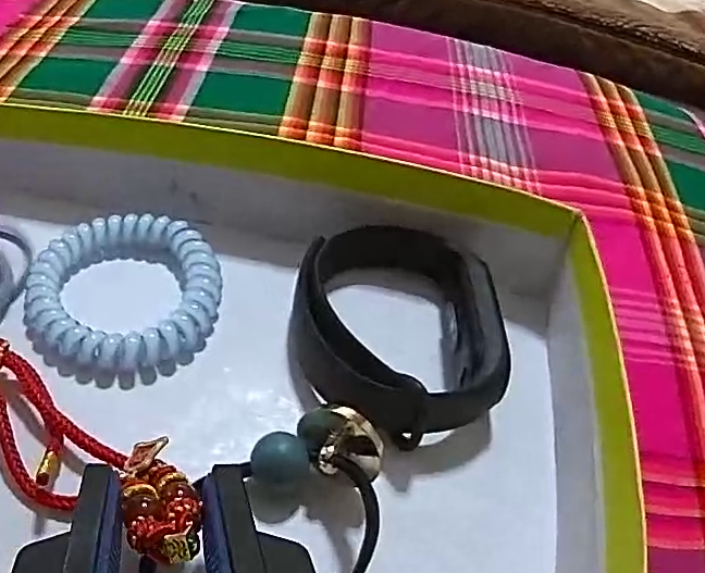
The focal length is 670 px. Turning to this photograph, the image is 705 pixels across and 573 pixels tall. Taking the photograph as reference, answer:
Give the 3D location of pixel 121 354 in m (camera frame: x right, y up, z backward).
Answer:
(-0.055, -0.016, -0.153)

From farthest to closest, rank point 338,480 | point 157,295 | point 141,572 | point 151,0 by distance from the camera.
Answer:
point 151,0 > point 157,295 > point 338,480 > point 141,572

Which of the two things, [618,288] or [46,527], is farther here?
[618,288]

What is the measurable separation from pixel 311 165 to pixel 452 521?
3.96 inches

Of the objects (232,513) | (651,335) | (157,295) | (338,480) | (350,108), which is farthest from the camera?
(350,108)

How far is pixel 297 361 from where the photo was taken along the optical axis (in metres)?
0.169

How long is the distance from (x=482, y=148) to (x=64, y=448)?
0.194 metres

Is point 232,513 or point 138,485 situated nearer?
point 232,513

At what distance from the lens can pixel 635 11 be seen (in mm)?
595

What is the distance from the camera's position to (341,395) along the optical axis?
0.508ft

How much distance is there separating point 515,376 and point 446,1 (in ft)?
1.092

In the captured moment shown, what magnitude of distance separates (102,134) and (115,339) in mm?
67

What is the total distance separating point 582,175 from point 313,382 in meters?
0.156

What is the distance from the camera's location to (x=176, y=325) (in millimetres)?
160

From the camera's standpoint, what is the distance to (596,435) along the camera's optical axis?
0.147 meters

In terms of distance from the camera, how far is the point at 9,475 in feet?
0.428

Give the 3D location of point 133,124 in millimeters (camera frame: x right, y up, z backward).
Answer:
(-61, 47, -181)

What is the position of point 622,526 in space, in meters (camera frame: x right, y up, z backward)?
(0.058, -0.046, -0.123)

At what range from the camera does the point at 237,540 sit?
89mm

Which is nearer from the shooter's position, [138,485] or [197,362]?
[138,485]

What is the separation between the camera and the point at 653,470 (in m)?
0.168

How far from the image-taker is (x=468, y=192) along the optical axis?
18.6 cm

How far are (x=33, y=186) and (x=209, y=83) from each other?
0.326 ft
